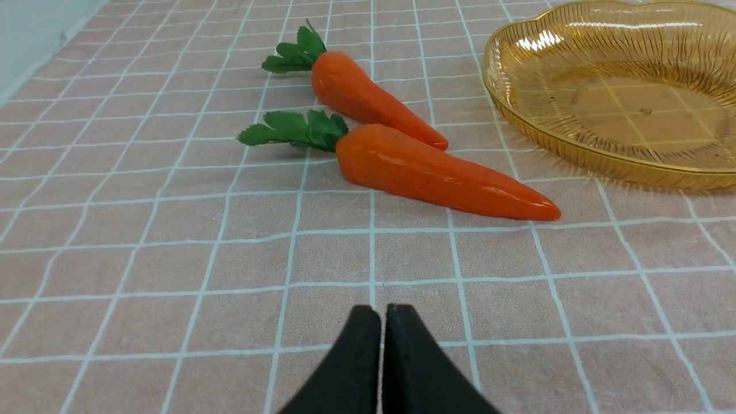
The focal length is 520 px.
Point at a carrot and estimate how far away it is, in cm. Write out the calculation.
Position in the image: (387, 161)
Opposite edges: (264, 123), (560, 211)
Size in pixels = √((560 − 264)² + (211 − 123)²) = 309 px
Real size ≈ 20.4 cm
Depth = focal length × real size ÷ size in pixels = 520 × 20.4 ÷ 309 = 34.3 cm
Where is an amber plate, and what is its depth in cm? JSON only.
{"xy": [609, 72], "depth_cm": 44.2}
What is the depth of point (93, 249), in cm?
32.3
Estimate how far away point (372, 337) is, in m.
0.10
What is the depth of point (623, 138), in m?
0.38
